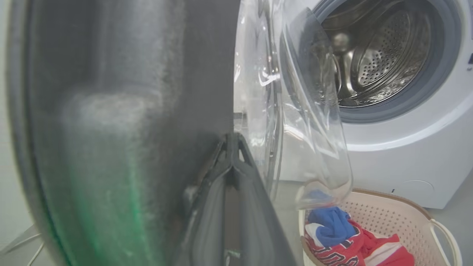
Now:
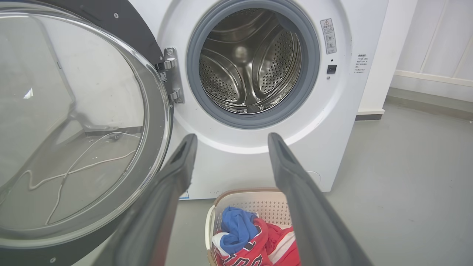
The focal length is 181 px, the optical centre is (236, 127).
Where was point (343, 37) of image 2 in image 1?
out of view
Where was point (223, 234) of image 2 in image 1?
[318, 225]
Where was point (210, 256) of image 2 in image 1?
[305, 243]
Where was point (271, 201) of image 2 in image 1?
[367, 205]
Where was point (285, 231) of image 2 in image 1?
[381, 240]
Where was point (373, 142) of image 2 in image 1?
out of view
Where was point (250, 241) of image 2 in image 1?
[348, 239]
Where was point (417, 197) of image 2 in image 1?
out of view
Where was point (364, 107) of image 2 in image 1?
out of view
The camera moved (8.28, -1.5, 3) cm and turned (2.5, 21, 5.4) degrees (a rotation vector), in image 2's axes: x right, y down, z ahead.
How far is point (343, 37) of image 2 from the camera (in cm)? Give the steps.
Match in image 1: out of view, so can't triangulate
Depth by eye ≈ 43.5 cm
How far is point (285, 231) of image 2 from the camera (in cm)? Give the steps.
Match in image 1: (381, 240)
Lens distortion: too large to triangulate
Depth by eye ≈ 53.7 cm
